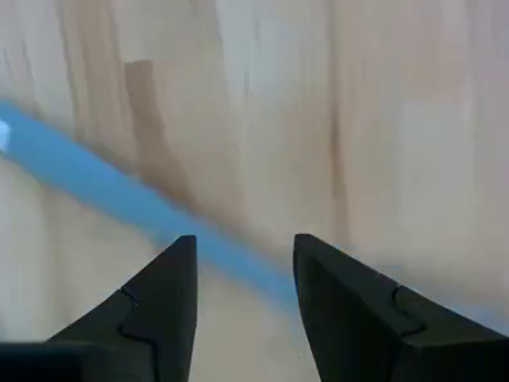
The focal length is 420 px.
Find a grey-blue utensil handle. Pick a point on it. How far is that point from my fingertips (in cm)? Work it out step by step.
Where the fingertips would meet: pixel (254, 255), depth ≈ 10.9 cm
Grey-blue utensil handle: pixel (82, 181), depth ≈ 18.5 cm
Forward = object depth - fingertip depth = 18.5 - 10.9 = 7.6 cm
Right of the fingertips ≈ -6.9 cm
Down from the fingertips ≈ -1.9 cm
Distance = sqrt(forward^2 + right^2 + down^2) = sqrt(7.6^2 + (-6.9)^2 + (-1.9)^2) = 10.4 cm
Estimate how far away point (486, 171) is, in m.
0.155
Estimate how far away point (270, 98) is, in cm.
16.8
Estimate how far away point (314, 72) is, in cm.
16.2
